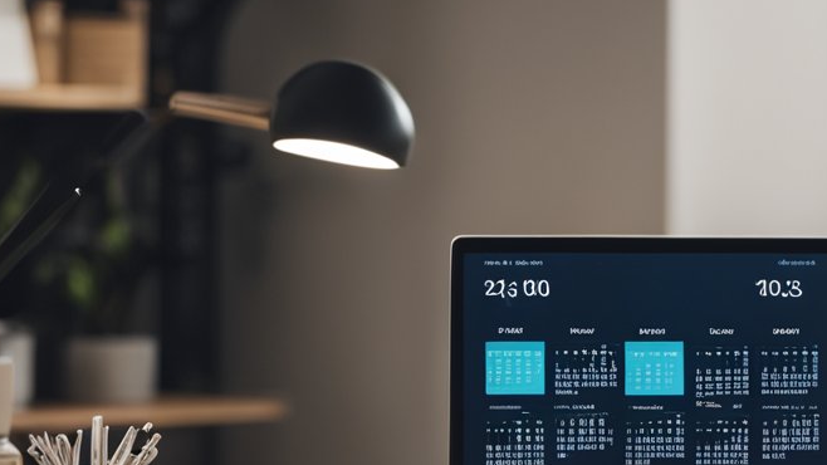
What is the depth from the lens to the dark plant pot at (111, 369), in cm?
363.1
